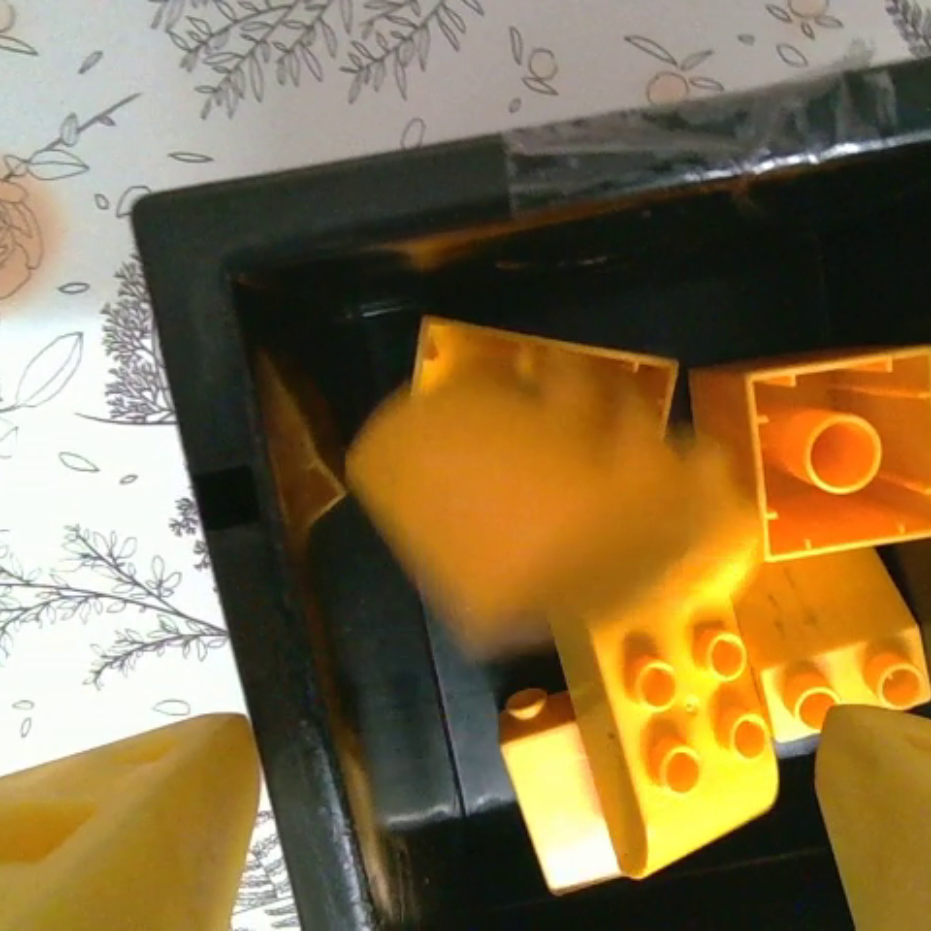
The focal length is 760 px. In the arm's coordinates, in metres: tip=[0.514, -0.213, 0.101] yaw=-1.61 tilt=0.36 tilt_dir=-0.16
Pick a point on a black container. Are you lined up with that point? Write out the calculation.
Black container: at (200, 388)
Spot straight below the gripper: (519, 588)
Error right in the image ~ -0.038 m
Error up in the image ~ 0.045 m
Image right, in the arm's axes = (cos(yaw), sin(yaw)) = (cos(-1.61), sin(-1.61)) = (-0.039, -0.999)
Image up, in the arm's axes = (-sin(yaw), cos(yaw)) = (0.999, -0.039)
Move = error right * image right + error up * image up = -0.038 * (-0.039, -0.999) + 0.045 * (0.999, -0.039) = (0.046, 0.036) m
New position = tip + move = (0.514, -0.213) + (0.046, 0.036) = (0.560, -0.177) m
Length of the move = sqrt(0.046**2 + 0.036**2) = 0.058 m
Lined up (within 0.02 m)? 0.058 >= 0.02, so no
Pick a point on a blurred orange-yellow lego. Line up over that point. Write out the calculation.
Blurred orange-yellow lego: at (526, 485)
Spot straight below the gripper: (519, 588)
Error right in the image ~ 0.001 m
Error up in the image ~ 0.028 m
Image right, in the arm's axes = (cos(yaw), sin(yaw)) = (cos(-1.61), sin(-1.61)) = (-0.039, -0.999)
Image up, in the arm's axes = (-sin(yaw), cos(yaw)) = (0.999, -0.039)
Move = error right * image right + error up * image up = 0.001 * (-0.039, -0.999) + 0.028 * (0.999, -0.039) = (0.028, -0.002) m
New position = tip + move = (0.514, -0.213) + (0.028, -0.002) = (0.542, -0.215) m
Length of the move = sqrt(0.028**2 + (-0.002)**2) = 0.028 m
Lined up already (within 0.02 m)? 0.028 >= 0.02, so no
